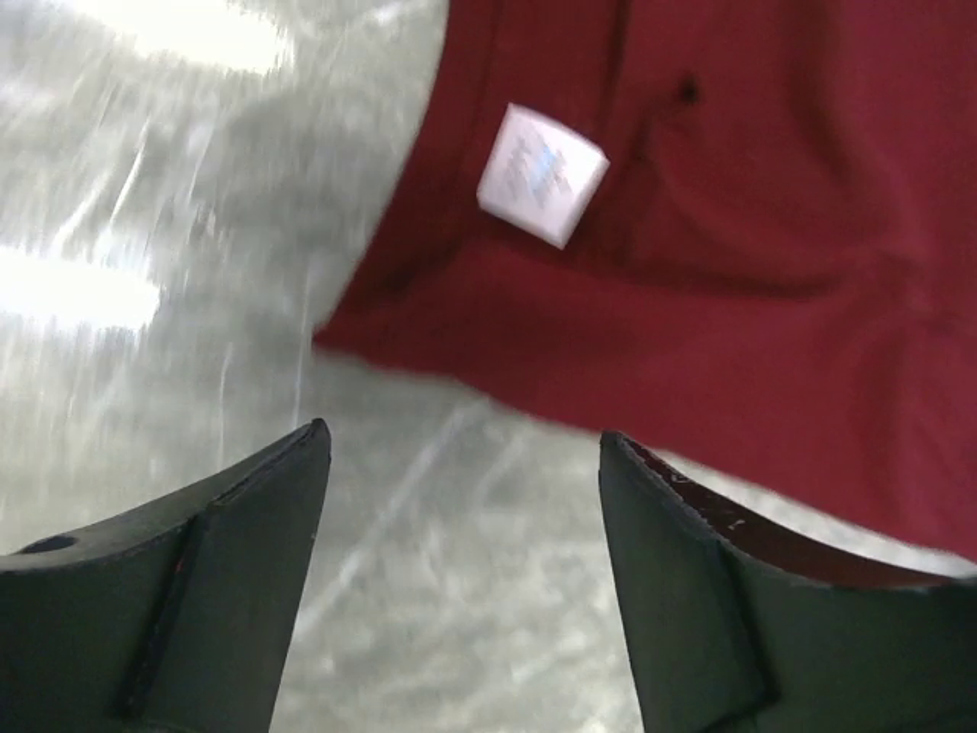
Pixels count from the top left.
### From the wrist camera, does the maroon t-shirt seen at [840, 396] show up left or right of the gripper? Reply in plain English.
The lateral correction needed for the maroon t-shirt is to the right.

### Camera view: the small white neck label left or right of the gripper? Reply in plain English.
To grasp the small white neck label, the jaws have to slide right.

### Tell me the along-axis distance from the gripper's tips to the small white neck label. Round it. Reply in plain English.
In the gripper's forward direction, the gap from the tips to the small white neck label measures 8 centimeters.

### Would a 5.8 centimeters advance of the TCP along its approach vector fall short of the maroon t-shirt?
Yes

